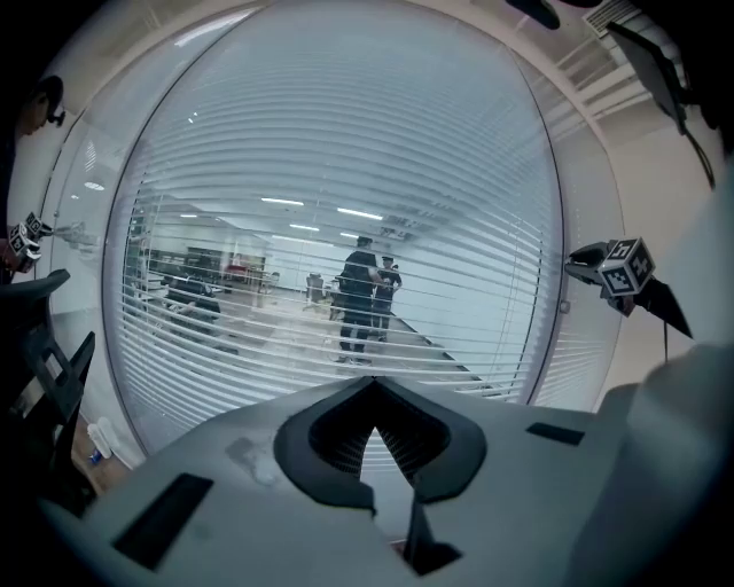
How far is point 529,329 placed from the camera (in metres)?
0.303

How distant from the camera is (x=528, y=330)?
0.303 m

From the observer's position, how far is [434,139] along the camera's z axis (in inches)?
9.10

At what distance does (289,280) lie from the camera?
242mm
